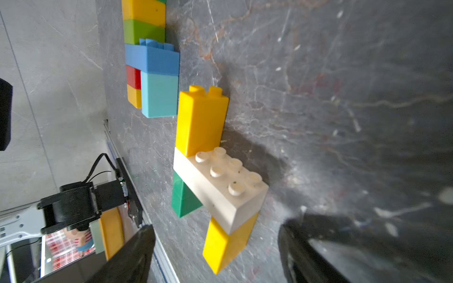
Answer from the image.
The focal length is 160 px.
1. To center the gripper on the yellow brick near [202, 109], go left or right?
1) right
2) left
2
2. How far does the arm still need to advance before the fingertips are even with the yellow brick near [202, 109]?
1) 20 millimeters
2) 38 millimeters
2
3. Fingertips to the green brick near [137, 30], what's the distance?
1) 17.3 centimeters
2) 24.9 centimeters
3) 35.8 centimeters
1
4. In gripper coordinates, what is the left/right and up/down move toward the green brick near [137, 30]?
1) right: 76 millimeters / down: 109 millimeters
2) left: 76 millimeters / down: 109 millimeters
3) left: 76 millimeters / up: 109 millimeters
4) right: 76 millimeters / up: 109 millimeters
3
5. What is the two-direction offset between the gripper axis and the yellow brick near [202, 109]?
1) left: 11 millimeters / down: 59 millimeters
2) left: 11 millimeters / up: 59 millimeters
2
